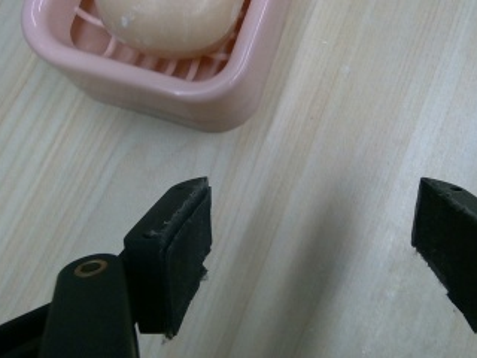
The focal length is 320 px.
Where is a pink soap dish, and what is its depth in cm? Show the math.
Location: (200, 93)
Endpoints: (55, 65), (270, 65)
Span in the image = 270 − 55 = 215 px
Actual span ≈ 7.9 cm
Depth = focal length × actual span / span in the image = 320 × 7.9 / 215 = 11.8 cm
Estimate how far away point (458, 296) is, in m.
0.078
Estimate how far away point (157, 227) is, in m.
0.069
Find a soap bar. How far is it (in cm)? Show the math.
Location: (176, 29)
Endpoints: (108, 29), (233, 29)
Span in the image = 233 − 108 = 125 px
Actual span ≈ 4.4 cm
Depth = focal length × actual span / span in the image = 320 × 4.4 / 125 = 11.3 cm
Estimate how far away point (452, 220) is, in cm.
8.0
